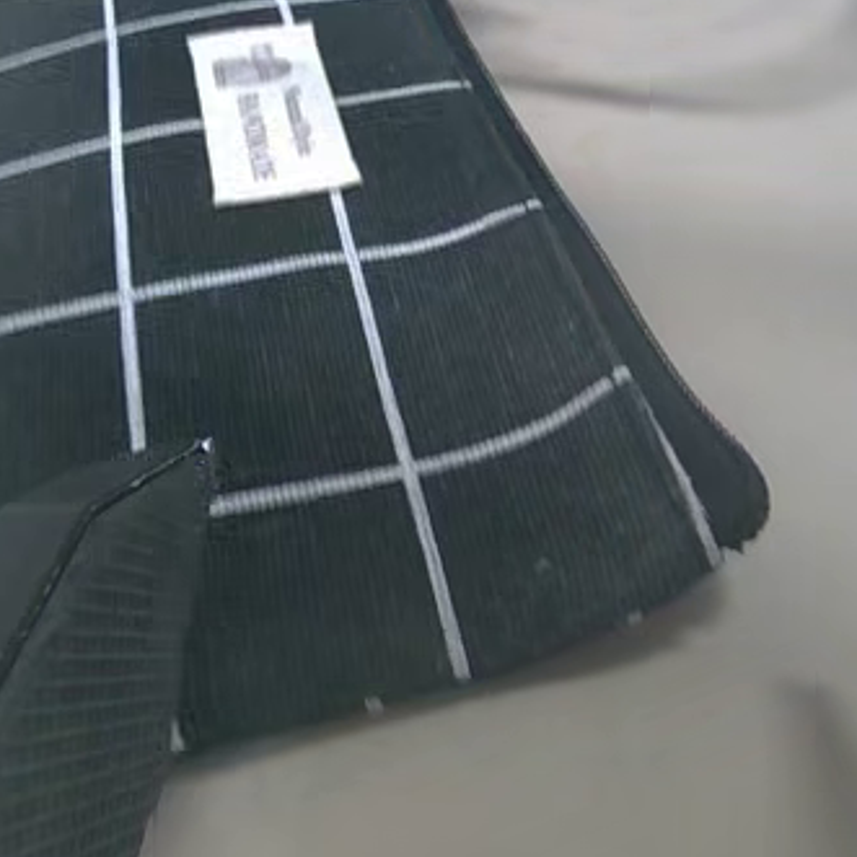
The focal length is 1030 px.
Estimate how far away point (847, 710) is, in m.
0.12
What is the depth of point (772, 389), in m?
0.16
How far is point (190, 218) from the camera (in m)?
0.16
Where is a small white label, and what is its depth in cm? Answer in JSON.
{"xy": [273, 128], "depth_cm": 17.9}
